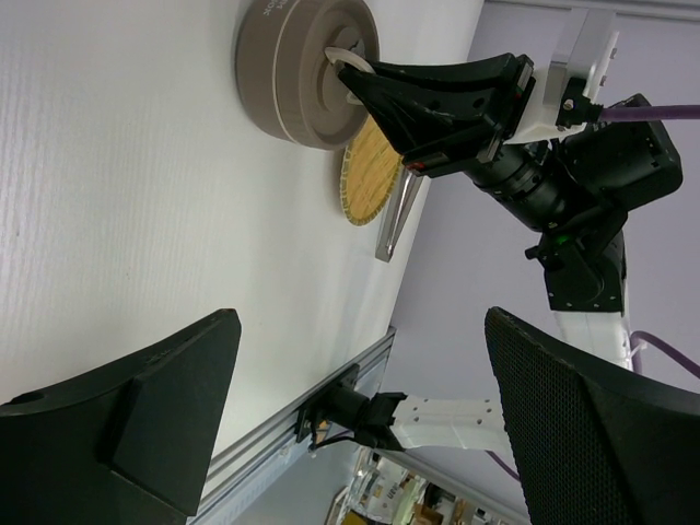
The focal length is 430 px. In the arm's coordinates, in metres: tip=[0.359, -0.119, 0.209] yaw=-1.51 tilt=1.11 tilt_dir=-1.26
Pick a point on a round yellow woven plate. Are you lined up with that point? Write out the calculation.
Round yellow woven plate: pixel (370, 170)
Spot straight below the gripper: (36, 199)
Error right in the image ≈ 0.381 m
Error up in the image ≈ -0.141 m, after correcting for the viewing angle (in raw pixels, the point is above the landing spot)
Image right, in the arm's axes = (cos(yaw), sin(yaw)) = (cos(-1.51), sin(-1.51)) = (0.061, -0.998)
Image up, in the arm's axes = (-sin(yaw), cos(yaw)) = (0.998, 0.061)
Move = error right × image right + error up × image up = 0.381 × (0.061, -0.998) + (-0.141) × (0.998, 0.061) = (-0.117, -0.389) m
New position = tip + move = (0.359, -0.119) + (-0.117, -0.389) = (0.242, -0.508) m
Length of the move = √((-0.117)² + (-0.389)²) = 0.406 m
Lined up (within 0.02 m)? 0.406 ≥ 0.02, so no
